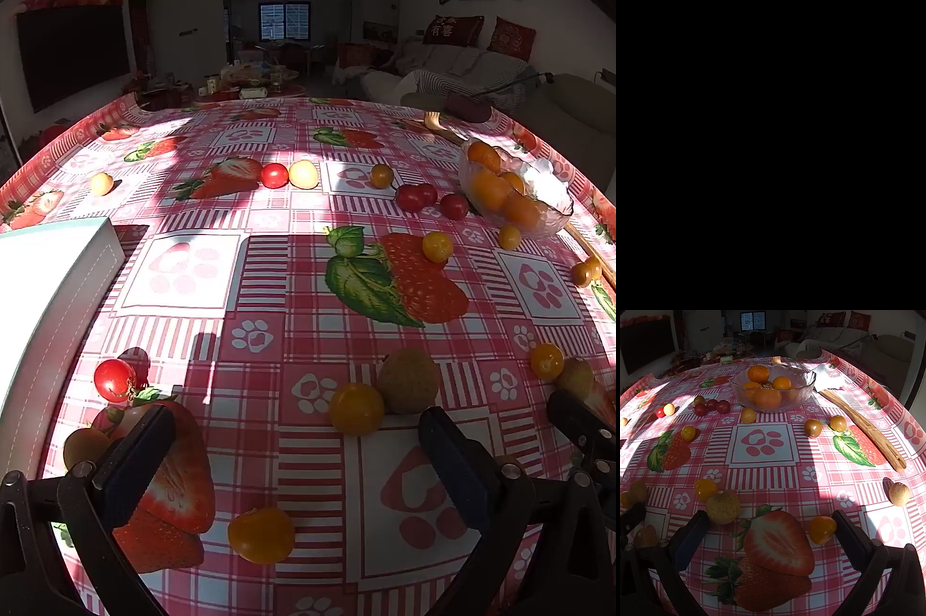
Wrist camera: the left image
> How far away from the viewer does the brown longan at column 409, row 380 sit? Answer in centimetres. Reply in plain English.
Maybe 10.3 centimeters.
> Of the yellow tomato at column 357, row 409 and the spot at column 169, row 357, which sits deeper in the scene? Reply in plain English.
Looks like the spot at column 169, row 357.
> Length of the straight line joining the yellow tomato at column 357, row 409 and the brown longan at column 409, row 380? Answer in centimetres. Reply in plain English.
Estimated: 2.3 centimeters.
